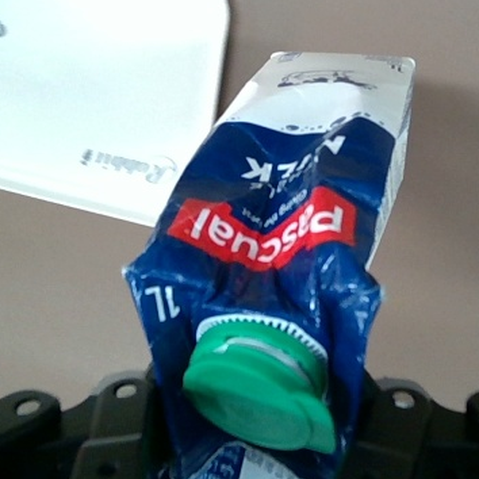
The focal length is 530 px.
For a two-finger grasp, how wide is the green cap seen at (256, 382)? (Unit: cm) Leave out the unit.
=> 3.0
